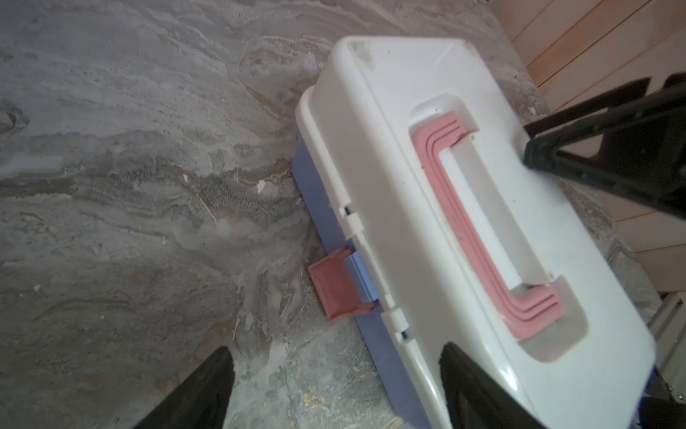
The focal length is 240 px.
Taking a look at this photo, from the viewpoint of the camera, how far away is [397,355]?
0.170m

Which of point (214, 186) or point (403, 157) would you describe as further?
point (214, 186)

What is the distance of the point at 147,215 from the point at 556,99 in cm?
78.9

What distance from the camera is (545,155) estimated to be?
0.505 ft

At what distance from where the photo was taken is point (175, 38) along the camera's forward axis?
0.811ft

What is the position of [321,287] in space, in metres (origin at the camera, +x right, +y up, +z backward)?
(-0.013, -0.053, -0.207)

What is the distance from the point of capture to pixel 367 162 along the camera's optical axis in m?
0.136

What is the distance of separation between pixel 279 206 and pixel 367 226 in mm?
110

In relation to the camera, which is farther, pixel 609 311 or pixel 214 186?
pixel 214 186

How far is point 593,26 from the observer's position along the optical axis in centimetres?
48.0

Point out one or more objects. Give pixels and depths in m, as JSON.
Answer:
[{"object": "pink latch", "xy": [334, 290], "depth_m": 0.196}]

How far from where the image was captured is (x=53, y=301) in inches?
6.14

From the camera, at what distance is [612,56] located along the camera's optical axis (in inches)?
18.42

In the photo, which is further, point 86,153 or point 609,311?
point 86,153

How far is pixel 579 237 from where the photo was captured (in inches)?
6.44

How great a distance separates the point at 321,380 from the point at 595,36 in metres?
0.761

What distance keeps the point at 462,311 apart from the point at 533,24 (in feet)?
2.460

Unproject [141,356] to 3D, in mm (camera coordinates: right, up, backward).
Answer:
(-132, -86, -162)
